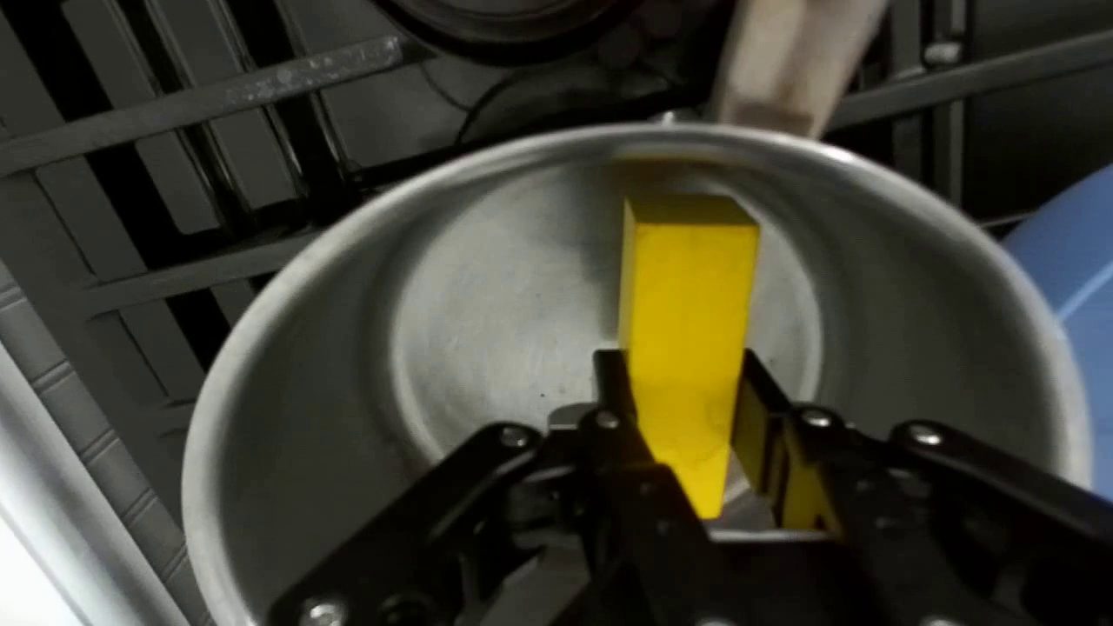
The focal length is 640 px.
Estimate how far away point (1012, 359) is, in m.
0.126
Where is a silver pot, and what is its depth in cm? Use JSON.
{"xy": [423, 331], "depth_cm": 21.6}
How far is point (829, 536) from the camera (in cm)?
9.5
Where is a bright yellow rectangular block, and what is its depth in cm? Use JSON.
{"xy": [689, 237], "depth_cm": 14.7}
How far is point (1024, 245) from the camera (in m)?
0.171
